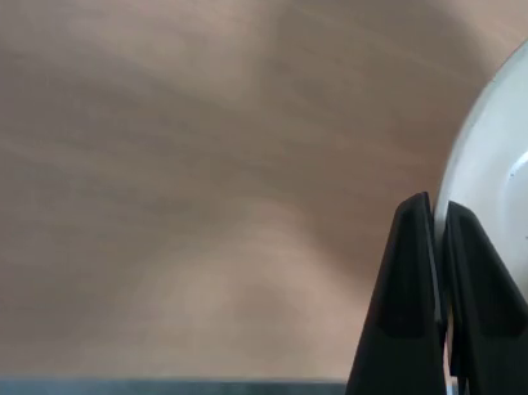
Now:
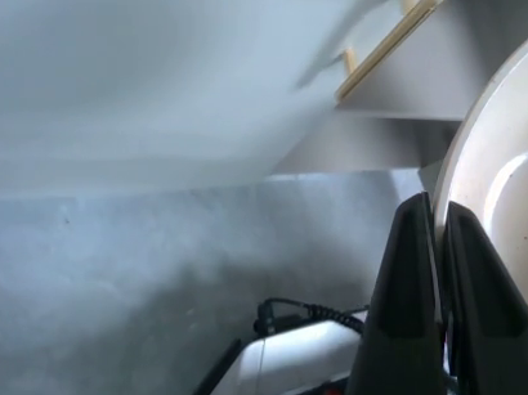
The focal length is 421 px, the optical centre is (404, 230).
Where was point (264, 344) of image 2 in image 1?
out of view
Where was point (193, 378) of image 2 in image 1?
out of view
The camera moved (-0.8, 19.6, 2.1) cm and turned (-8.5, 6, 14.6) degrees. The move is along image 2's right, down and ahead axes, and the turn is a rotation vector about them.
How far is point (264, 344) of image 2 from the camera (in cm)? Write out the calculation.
In image 1: out of view, so can't triangulate
Depth by eye ≈ 56.2 cm
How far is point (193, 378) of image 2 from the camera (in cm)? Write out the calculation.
In image 1: out of view, so can't triangulate
Depth by eye ≈ 77.7 cm
